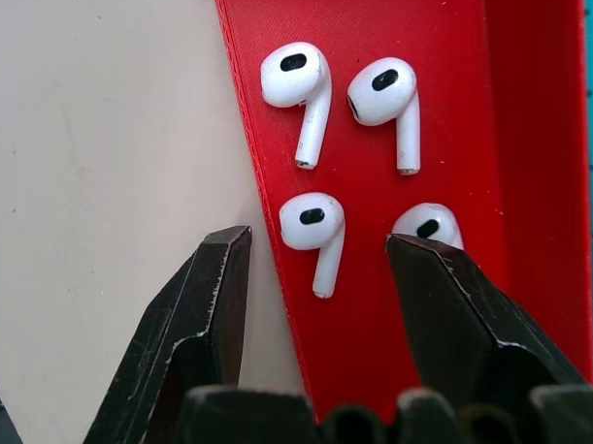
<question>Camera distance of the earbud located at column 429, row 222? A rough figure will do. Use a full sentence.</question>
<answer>Along the camera's viewing axis, the earbud located at column 429, row 222 is 105 millimeters out.</answer>
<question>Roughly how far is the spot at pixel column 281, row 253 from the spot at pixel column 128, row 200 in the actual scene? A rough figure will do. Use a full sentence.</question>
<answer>The actual distance between the spot at pixel column 281, row 253 and the spot at pixel column 128, row 200 is close to 48 millimeters.</answer>
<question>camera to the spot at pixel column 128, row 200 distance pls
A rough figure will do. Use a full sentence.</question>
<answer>The camera depth at the spot at pixel column 128, row 200 is 111 millimeters.</answer>
